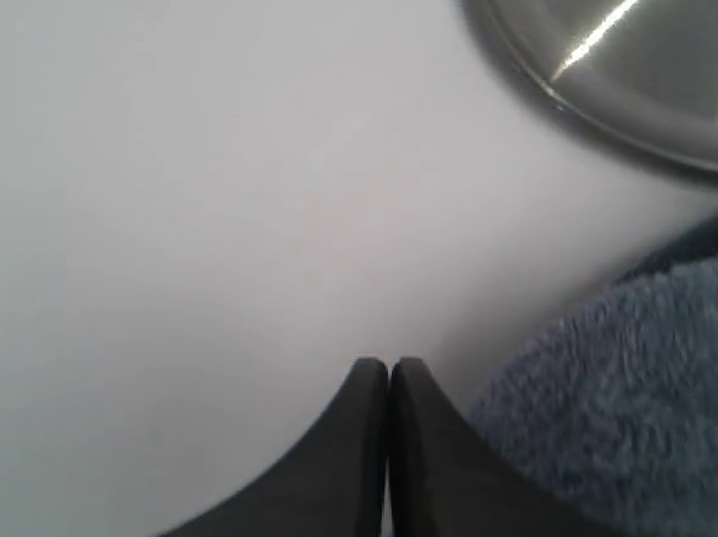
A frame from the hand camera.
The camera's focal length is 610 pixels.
### Side offset from my fingertips to the plate at (654,67)?
Measured sideways from the fingers, the position of the plate at (654,67) is 111 mm to the right.

### How far does the hand have to reach forward to get level with the plate at (654,67)?
The axial distance from the jaws to the plate at (654,67) is 160 mm.

